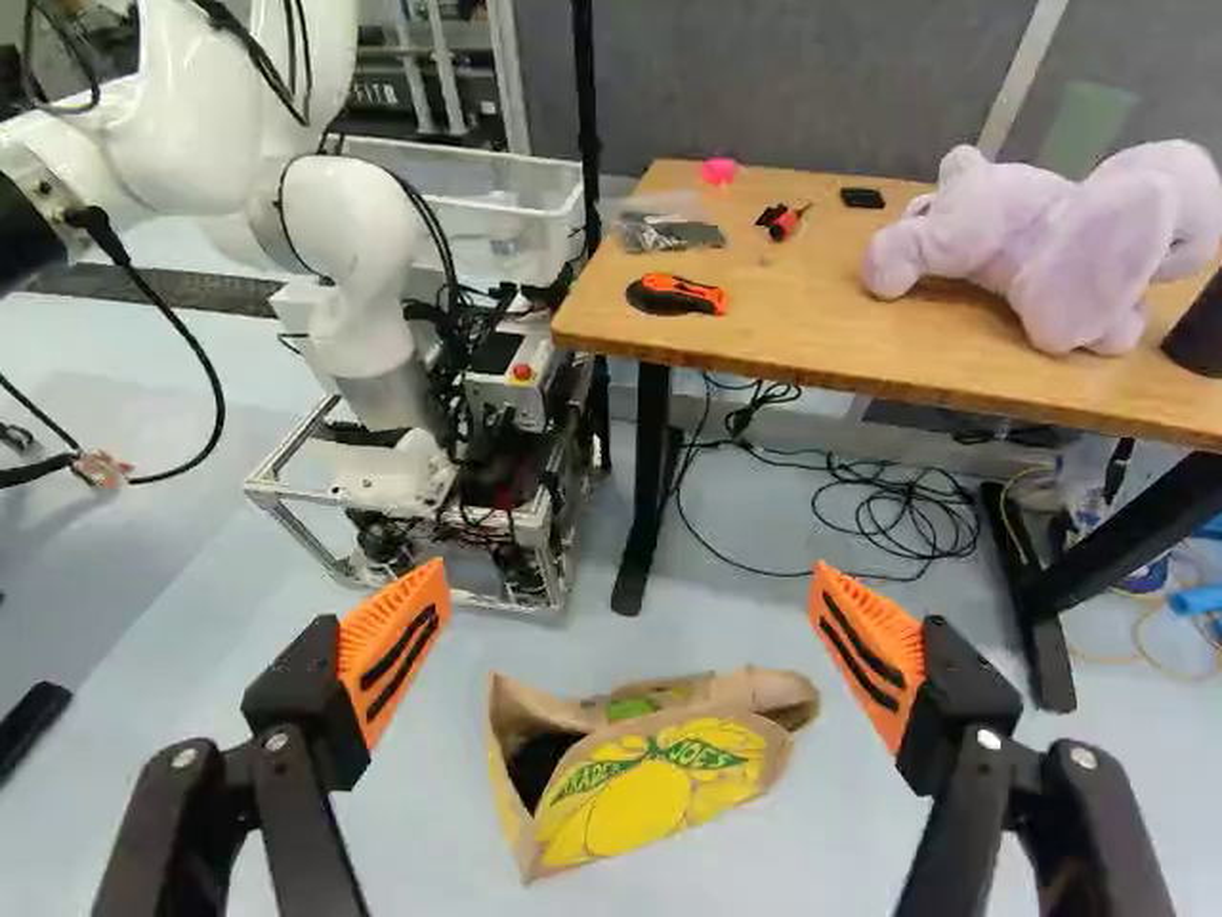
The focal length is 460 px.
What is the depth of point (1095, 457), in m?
1.00
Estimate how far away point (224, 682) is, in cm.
92.9
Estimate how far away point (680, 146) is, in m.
0.87
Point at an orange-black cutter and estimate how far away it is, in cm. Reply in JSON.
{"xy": [678, 295], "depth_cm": 51.9}
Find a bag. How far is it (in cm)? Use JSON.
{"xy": [638, 780], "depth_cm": 68.0}
